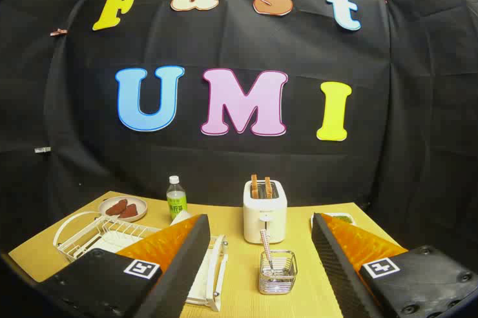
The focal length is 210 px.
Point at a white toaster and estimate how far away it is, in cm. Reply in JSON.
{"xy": [263, 211], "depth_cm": 52.3}
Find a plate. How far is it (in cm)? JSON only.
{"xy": [114, 200], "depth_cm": 66.1}
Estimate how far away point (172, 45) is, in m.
0.779
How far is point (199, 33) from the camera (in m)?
0.795
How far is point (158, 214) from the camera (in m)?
0.667
